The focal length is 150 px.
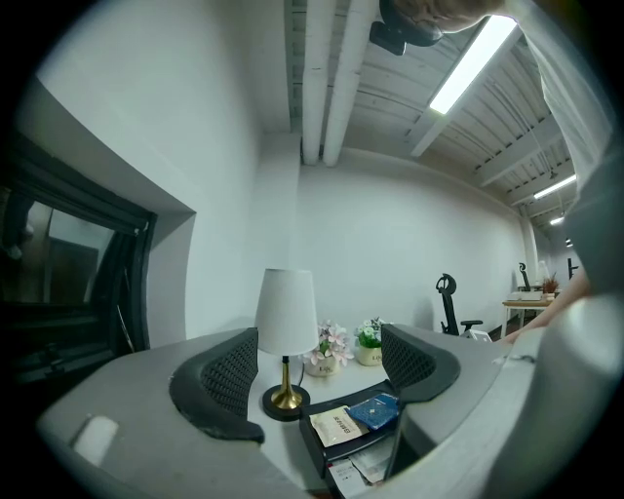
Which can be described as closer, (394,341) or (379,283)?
(394,341)

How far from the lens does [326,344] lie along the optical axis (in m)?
0.427

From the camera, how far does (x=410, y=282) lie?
1364mm

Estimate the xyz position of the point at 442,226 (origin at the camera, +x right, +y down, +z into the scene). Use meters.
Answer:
(1.591, -0.297, 1.478)

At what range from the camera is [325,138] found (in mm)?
1305

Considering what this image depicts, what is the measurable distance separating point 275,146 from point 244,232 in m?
0.953

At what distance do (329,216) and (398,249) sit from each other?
2.603 feet

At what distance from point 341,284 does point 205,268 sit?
1085 mm

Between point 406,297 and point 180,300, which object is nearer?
point 180,300

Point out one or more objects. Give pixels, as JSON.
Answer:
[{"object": "tray", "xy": [310, 443]}]

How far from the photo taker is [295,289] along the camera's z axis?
28.5 centimetres

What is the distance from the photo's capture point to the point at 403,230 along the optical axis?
143.9 cm

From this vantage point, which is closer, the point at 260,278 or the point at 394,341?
the point at 394,341

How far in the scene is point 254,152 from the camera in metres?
1.113

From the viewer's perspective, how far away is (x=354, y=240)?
1.398m

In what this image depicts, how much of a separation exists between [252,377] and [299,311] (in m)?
0.207

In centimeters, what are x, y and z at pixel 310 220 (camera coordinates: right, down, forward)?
(-3.5, -28.9, 140.8)

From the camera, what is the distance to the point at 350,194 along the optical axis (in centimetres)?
147.0
